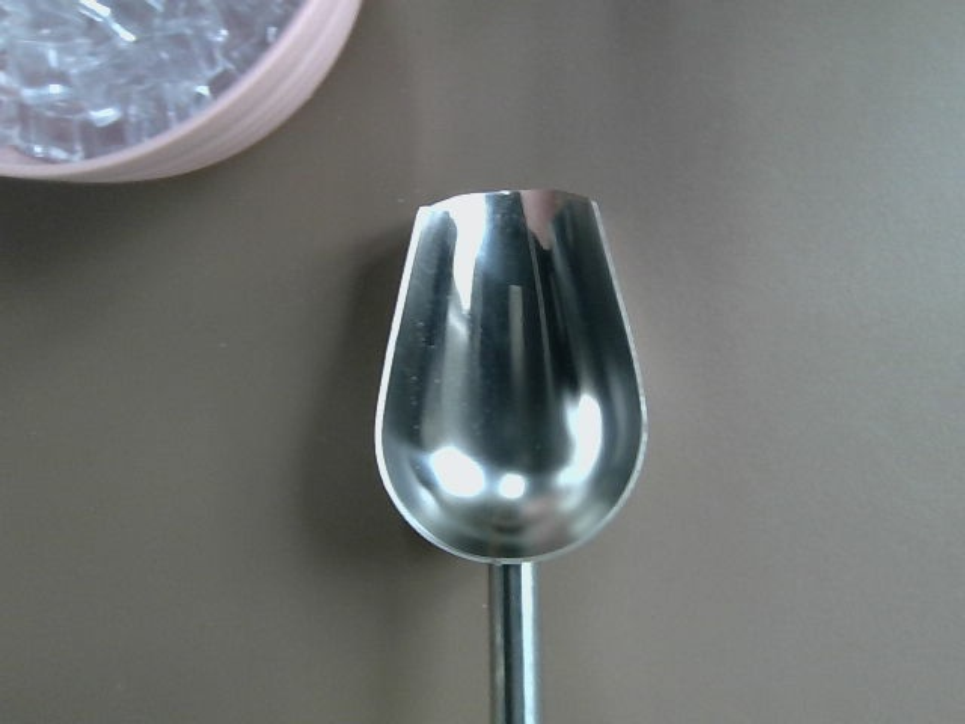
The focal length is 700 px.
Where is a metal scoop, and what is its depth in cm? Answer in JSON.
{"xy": [510, 421], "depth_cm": 27.3}
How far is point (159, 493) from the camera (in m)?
0.318
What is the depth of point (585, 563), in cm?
29.4
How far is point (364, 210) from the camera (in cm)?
30.8
